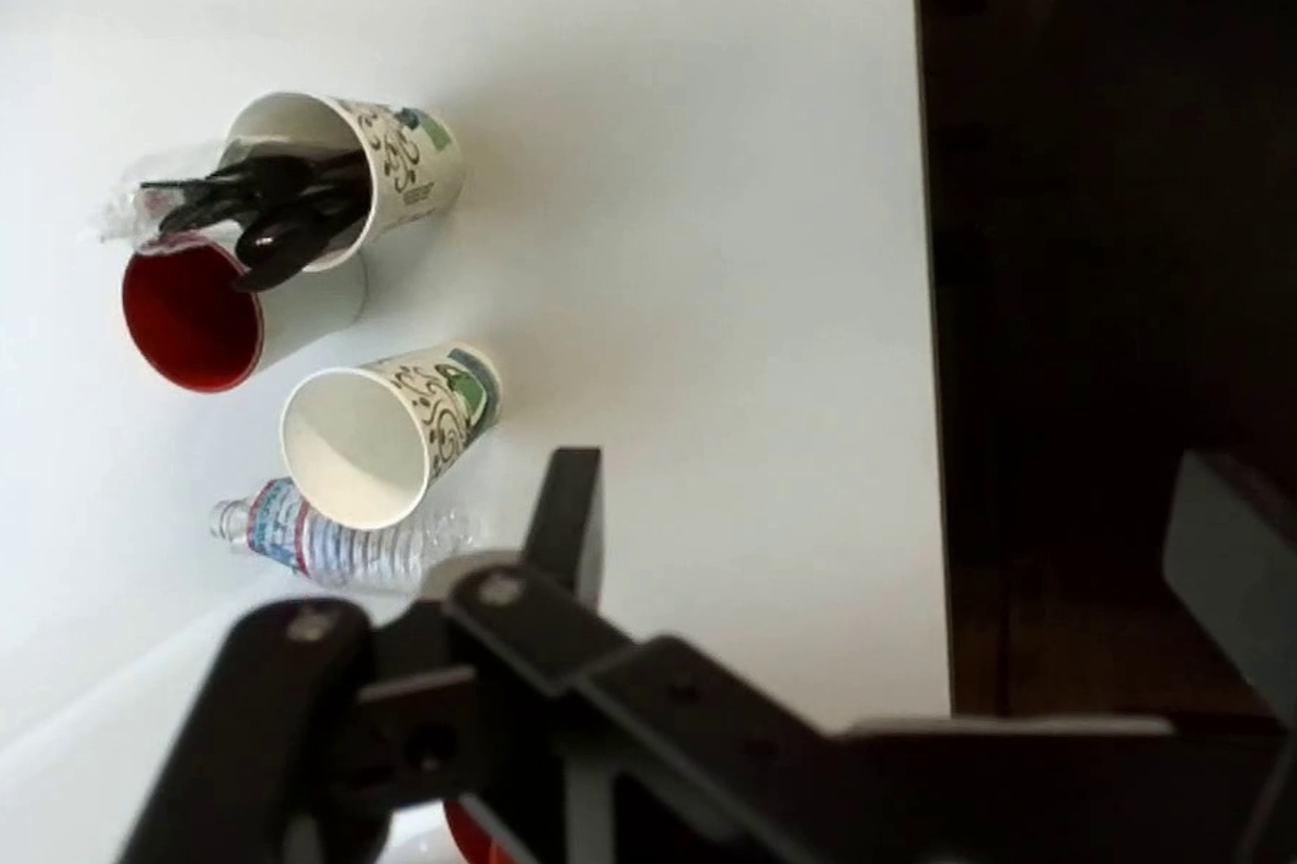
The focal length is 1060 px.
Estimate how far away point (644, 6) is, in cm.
55.2
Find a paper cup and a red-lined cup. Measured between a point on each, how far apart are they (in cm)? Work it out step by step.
Paper cup: pixel (383, 419), depth ≈ 57.2 cm
Red-lined cup: pixel (209, 332), depth ≈ 58.6 cm
Difference across the image ≈ 11.0 cm
Depth difference = 58.6 − 57.2 = 1.4 cm
Straight-line distance = √(difference across the image² + depth difference²) = √(11.0² + 1.4²) = 11.1 cm
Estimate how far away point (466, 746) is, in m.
0.115
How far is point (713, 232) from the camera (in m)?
0.571
